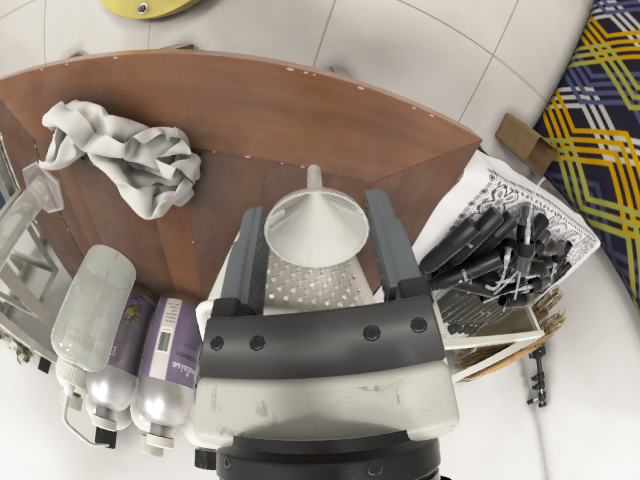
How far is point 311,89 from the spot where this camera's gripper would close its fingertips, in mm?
76

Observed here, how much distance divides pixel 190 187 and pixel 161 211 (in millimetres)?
27

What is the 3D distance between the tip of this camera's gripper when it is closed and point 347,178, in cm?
7.0

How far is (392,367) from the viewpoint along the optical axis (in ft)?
0.18

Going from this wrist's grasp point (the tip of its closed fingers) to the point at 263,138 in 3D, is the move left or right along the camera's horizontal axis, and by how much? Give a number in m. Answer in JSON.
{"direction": "left", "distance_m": 0.036}

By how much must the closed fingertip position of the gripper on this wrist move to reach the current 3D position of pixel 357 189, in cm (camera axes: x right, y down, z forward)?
(3.1, -2.4, 6.7)

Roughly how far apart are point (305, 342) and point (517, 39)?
797 millimetres

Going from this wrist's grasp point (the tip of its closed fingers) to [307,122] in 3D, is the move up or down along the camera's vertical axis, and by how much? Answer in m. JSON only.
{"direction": "up", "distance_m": 0.060}

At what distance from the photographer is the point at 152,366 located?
220mm

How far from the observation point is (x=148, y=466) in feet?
0.79

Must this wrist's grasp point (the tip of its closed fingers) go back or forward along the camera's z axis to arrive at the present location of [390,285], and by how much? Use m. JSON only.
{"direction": "back", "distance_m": 0.045}

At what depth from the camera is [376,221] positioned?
10.6 cm

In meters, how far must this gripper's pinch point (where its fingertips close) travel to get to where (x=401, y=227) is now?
0.05

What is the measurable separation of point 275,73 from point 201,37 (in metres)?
0.49

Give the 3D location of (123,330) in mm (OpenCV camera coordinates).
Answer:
(-240, 111, 237)

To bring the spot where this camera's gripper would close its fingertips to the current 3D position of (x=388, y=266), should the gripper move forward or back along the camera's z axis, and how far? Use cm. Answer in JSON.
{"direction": "back", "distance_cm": 4.0}

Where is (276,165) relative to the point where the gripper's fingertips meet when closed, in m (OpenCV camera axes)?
(-0.029, -0.038, 0.047)

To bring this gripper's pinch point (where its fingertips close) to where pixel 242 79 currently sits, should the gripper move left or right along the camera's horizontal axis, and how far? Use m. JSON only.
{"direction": "left", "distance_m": 0.044}

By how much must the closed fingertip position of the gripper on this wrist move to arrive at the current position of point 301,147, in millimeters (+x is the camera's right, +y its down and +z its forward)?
(-10, -48, 38)

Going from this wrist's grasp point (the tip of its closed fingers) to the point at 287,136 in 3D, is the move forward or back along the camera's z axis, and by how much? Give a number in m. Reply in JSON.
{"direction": "forward", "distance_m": 0.031}
